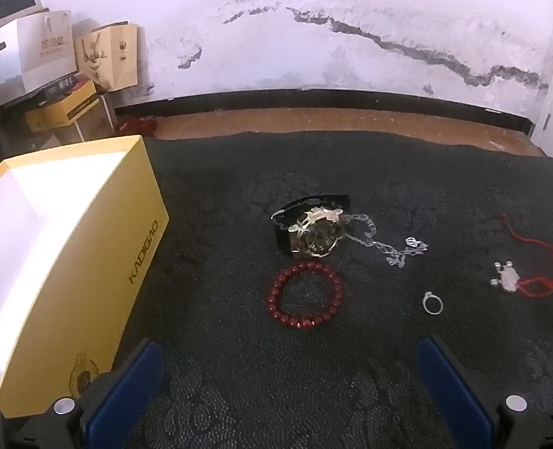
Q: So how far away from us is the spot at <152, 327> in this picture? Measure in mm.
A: Its depth is about 246mm.
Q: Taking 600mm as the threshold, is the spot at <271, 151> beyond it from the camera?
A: No.
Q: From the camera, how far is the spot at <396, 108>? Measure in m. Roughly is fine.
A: Around 1.52m.
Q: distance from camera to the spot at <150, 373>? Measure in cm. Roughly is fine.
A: Maybe 10cm.
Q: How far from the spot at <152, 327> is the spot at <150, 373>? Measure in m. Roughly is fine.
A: Estimated: 0.17m.
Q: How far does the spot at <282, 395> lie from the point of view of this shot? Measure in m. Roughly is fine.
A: 0.20m from the camera.
